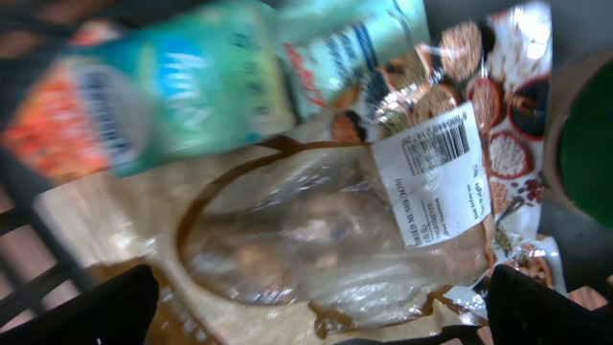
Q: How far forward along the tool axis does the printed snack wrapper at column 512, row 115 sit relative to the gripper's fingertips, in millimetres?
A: 40 mm
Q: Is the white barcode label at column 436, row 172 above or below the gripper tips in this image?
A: Above
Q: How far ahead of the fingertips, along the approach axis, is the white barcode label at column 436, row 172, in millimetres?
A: 35 mm
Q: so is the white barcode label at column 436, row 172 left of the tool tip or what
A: No
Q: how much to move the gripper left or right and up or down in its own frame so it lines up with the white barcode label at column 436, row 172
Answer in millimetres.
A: Right by 49 mm and up by 21 mm
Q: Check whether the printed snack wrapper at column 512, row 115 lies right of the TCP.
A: Yes
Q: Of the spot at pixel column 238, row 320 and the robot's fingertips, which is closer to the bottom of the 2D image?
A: The spot at pixel column 238, row 320
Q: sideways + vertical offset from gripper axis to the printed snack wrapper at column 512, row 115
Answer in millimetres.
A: Right by 76 mm and up by 41 mm
